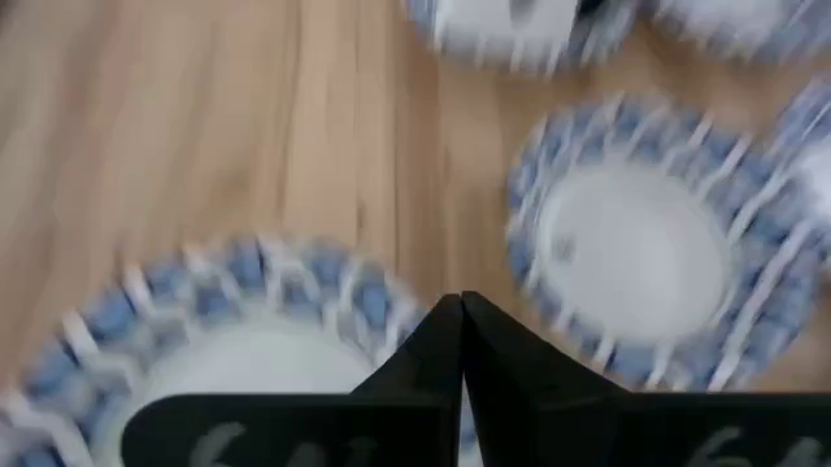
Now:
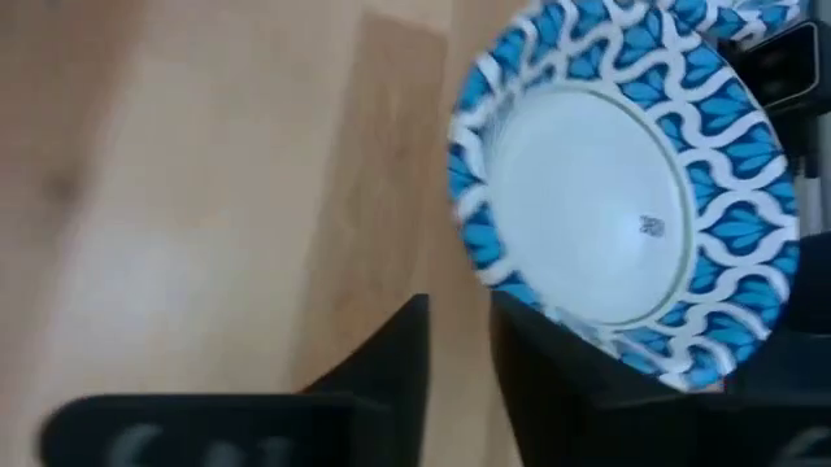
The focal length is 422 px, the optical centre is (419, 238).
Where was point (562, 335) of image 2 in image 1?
on the gripper
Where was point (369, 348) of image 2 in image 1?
on the gripper
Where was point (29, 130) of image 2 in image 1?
out of view
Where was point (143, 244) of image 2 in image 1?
out of view
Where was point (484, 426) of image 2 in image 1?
out of view
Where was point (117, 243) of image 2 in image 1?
out of view
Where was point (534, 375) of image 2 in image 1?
on the gripper
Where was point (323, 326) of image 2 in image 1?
out of view
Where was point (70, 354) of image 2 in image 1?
out of view
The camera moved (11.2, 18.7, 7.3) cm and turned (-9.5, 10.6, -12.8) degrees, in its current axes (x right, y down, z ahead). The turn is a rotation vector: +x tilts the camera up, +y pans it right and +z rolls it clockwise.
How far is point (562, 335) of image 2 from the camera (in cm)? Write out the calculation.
Same point in image 1: it moves with the camera, so can't triangulate
Depth by eye ~ 7.9 cm
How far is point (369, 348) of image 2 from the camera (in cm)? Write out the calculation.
Same point in image 1: it moves with the camera, so can't triangulate
Depth by eye ~ 7.4 cm
